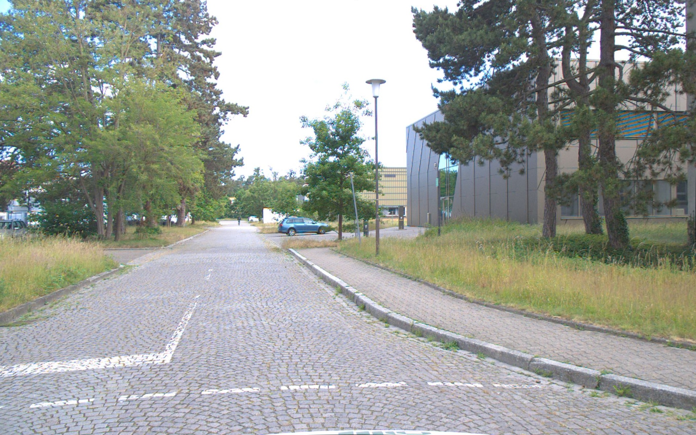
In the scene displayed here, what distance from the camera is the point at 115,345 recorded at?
24.1ft

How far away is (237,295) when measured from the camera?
11602 millimetres

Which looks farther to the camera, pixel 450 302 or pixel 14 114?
pixel 14 114

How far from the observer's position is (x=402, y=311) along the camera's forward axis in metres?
9.41

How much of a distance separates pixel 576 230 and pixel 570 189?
38.8ft

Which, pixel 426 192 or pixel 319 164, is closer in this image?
pixel 319 164

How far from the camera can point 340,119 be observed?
2955 cm

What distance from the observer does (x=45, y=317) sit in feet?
34.2

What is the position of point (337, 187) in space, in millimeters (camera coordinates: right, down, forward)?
(-785, -1234, 28747)

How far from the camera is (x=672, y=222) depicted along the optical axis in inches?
1387

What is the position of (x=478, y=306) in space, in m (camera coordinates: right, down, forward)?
(2.05, 1.45, 9.63)

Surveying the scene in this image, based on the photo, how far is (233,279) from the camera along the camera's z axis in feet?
48.5

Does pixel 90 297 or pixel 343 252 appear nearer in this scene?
pixel 90 297

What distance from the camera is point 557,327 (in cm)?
790

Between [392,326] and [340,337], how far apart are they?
137 centimetres

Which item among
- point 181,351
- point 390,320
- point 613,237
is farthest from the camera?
point 613,237

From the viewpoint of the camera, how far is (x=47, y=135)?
1185 inches

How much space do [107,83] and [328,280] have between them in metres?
20.9

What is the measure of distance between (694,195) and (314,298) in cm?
1773

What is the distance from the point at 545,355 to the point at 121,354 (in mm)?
4865

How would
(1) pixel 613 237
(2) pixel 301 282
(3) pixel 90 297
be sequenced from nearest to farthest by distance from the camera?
(3) pixel 90 297 < (2) pixel 301 282 < (1) pixel 613 237

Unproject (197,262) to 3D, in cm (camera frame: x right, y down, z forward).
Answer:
(-554, 164, 2077)

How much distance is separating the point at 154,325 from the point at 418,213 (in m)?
49.5
